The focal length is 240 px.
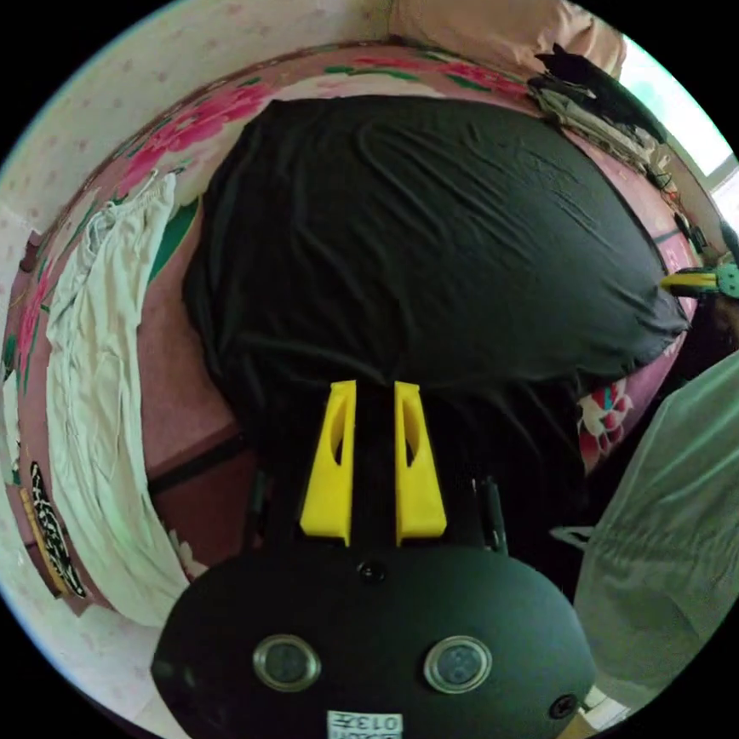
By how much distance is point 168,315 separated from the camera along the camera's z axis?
191 mm

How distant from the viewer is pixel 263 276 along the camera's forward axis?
7.36 inches

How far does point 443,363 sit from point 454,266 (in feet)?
0.278

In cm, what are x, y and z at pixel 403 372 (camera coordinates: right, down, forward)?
(2.4, 0.2, 17.2)

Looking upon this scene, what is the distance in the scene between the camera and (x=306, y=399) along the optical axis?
170mm

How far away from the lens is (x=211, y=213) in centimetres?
21.1

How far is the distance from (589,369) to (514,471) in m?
0.125

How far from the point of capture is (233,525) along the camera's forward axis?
154 millimetres

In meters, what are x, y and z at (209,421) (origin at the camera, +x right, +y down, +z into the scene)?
(-0.132, 0.040, 0.169)

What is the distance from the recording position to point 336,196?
0.203 m

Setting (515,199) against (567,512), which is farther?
(515,199)

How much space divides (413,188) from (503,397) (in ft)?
0.711

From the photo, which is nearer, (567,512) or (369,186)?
(567,512)

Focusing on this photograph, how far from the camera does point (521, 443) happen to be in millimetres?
159

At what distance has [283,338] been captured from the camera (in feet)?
0.578

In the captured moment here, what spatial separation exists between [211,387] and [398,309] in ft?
0.537

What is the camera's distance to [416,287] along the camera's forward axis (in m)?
0.182

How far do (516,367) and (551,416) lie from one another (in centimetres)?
5.2

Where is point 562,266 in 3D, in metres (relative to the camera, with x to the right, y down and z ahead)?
(0.198, -0.111, 0.187)

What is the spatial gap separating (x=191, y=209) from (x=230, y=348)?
9.31 inches
